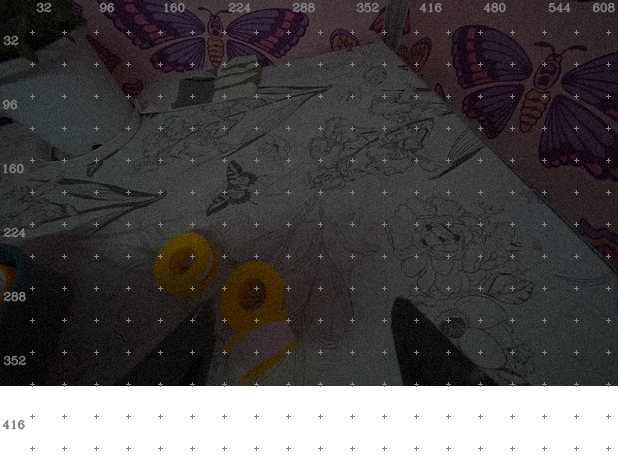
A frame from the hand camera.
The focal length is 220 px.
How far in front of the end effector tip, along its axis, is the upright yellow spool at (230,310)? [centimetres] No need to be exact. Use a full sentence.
Counting only the direction the gripper points, the upright yellow spool at (230,310) is ahead of the jaw tips by 7 centimeters.
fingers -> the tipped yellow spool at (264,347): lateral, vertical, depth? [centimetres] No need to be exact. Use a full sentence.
The move that takes the tool tip to the tipped yellow spool at (264,347), in its own frame, is 3 centimeters left, 8 centimeters down and 3 centimeters forward.
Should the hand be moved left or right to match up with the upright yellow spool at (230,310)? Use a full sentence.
For alignment with the upright yellow spool at (230,310), the direction of travel is left.
